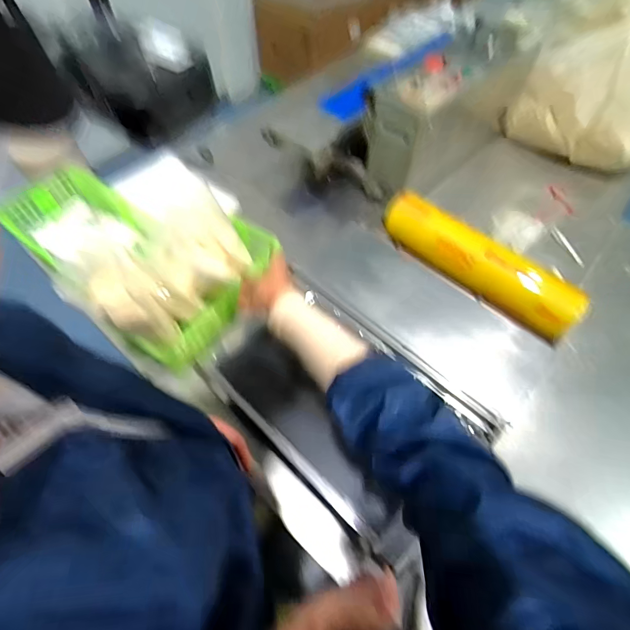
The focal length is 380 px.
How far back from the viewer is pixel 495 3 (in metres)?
1.323

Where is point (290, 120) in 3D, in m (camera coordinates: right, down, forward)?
(-0.074, -0.597, 1.163)

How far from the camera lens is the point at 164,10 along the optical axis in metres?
2.136

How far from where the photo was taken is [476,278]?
75.7cm

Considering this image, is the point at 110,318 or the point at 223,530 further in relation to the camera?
the point at 110,318

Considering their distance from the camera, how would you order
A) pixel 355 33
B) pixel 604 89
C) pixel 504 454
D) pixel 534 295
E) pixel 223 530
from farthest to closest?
pixel 355 33 → pixel 504 454 → pixel 604 89 → pixel 534 295 → pixel 223 530

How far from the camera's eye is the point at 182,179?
105.6 centimetres

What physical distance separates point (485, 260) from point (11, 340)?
0.722 meters

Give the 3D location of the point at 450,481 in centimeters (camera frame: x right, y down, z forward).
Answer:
(11.0, 13.4, 30.8)

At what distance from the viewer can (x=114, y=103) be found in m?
0.157

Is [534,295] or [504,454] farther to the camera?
[504,454]

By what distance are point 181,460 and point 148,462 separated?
2.7cm

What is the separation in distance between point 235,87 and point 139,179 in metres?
1.810

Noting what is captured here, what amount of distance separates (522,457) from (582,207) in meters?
0.920

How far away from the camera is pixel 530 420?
4.310ft

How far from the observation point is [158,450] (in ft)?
0.890

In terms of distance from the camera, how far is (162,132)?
167 millimetres

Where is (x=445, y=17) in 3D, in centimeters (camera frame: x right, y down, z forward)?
(48.3, -109.7, 140.3)

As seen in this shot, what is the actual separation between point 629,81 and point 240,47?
2132 mm

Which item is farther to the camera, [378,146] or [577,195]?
[577,195]

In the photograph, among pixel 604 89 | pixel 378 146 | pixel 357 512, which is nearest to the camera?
pixel 357 512

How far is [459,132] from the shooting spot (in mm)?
925

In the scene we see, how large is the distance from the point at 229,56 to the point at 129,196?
1.812 m
